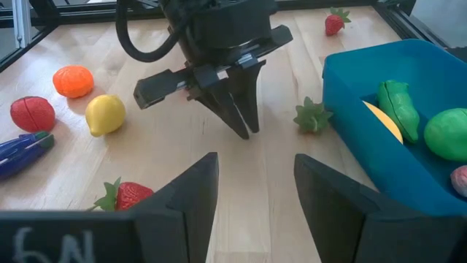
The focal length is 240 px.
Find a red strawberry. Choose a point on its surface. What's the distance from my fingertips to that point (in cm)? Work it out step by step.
Where the fingertips would meet: at (256, 170), depth ~ 10.9 cm
Red strawberry: at (336, 19), depth ~ 41.1 cm
Ahead = object depth - fingertip depth = 41.1 - 10.9 = 30.2 cm
Right of the fingertips ~ 17.0 cm
Down from the fingertips ~ -21.1 cm
Straight-line distance = sqrt(ahead**2 + right**2 + down**2) = sqrt(30.2**2 + 17.0**2 + (-21.1)**2) = 40.6 cm
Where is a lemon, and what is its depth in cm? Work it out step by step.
Position in the image: (106, 107)
Edge pixels: (99, 95), (111, 131)
Size in the image = sqrt((111 - 99)**2 + (131 - 95)**2) = 38 px
True size ~ 4.6 cm
Depth = focal length * true size / size in the image = 240 * 4.6 / 38 = 29.1 cm
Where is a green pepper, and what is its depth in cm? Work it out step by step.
Position in the image: (395, 101)
Edge pixels: (388, 80), (409, 141)
Size in the image = sqrt((409 - 388)**2 + (141 - 80)**2) = 65 px
True size ~ 7.4 cm
Depth = focal length * true size / size in the image = 240 * 7.4 / 65 = 27.3 cm
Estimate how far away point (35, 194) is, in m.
0.250
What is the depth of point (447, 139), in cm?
22.3
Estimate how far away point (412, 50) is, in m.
0.275
